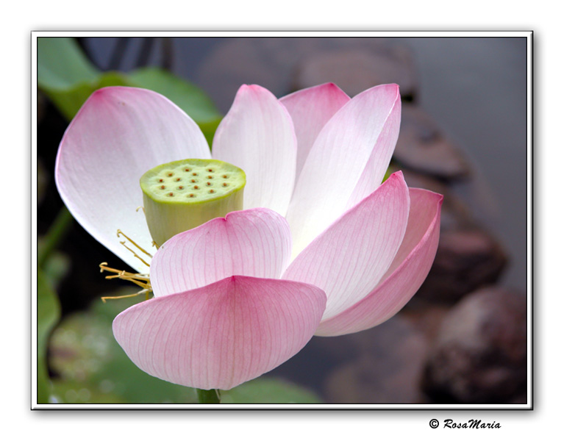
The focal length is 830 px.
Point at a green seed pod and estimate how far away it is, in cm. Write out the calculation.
Location: (190, 195)
Endpoints: (145, 210), (245, 176)
Size in pixels = sqrt((245 - 145)^2 + (210 - 176)^2) = 106 px
Actual size ≈ 4.4 cm
Distance from the camera = focal length * actual size / size in pixels = 830 * 4.4 / 106 = 34.5 cm
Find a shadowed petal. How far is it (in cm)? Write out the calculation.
Location: (220, 330)
Endpoints: (122, 346), (322, 312)
Size in pixels = sqrt((322 - 122)^2 + (346 - 312)^2) = 203 px
Actual size ≈ 7.7 cm
Distance from the camera = focal length * actual size / size in pixels = 830 * 7.7 / 203 = 31.5 cm
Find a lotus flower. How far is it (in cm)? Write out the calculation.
Location: (265, 245)
Endpoints: (76, 219), (438, 231)
Size in pixels = sqrt((438 - 76)^2 + (231 - 219)^2) = 362 px
Actual size ≈ 14.6 cm
Distance from the camera = focal length * actual size / size in pixels = 830 * 14.6 / 362 = 33.5 cm
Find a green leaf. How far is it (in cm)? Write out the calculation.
Location: (87, 79)
Endpoints: (37, 64), (221, 115)
Size in pixels = sqrt((221 - 37)^2 + (115 - 64)^2) = 191 px
Actual size ≈ 13.2 cm
Distance from the camera = focal length * actual size / size in pixels = 830 * 13.2 / 191 = 57.4 cm
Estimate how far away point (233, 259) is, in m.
0.32
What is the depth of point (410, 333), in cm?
62.3
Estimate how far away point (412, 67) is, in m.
0.55
